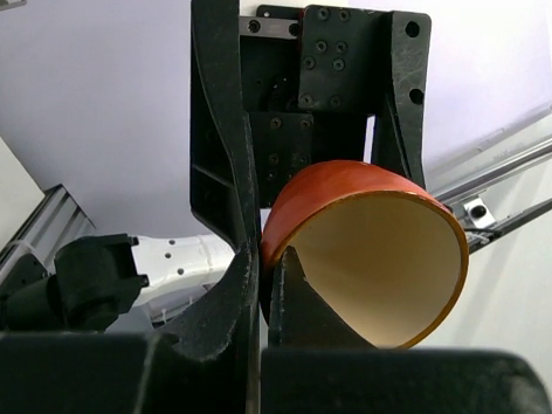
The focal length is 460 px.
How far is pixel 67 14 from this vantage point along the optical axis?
62.7cm

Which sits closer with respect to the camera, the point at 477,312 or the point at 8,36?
the point at 8,36

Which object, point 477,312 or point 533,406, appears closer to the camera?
point 533,406

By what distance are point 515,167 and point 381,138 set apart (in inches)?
27.47

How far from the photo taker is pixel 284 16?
0.218 meters

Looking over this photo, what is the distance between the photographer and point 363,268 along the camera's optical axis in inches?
6.37

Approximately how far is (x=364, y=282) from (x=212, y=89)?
9.7 cm

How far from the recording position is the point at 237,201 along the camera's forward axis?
0.573 feet

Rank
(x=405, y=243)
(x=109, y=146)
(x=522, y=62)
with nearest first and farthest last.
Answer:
(x=405, y=243) → (x=109, y=146) → (x=522, y=62)

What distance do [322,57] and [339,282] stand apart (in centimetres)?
11.2

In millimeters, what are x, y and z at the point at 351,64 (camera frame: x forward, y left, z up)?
(221, -37, 69)

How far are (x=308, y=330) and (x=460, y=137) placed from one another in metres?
0.834

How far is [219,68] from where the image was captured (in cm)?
18.9

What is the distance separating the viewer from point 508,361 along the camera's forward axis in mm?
32

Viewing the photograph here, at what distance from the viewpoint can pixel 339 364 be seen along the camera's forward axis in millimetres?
32

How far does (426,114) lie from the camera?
0.795 m

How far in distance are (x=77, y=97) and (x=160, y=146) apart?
0.456ft

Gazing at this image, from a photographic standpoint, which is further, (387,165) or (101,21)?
(101,21)

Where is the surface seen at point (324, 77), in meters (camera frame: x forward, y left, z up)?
(0.219, -0.023, 0.062)

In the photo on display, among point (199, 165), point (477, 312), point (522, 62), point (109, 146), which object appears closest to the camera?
point (199, 165)

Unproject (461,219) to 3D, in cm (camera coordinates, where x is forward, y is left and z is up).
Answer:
(81.3, -33.3, -2.2)

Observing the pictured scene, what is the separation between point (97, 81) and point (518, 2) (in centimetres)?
68.6

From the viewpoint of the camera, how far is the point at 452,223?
0.454 ft
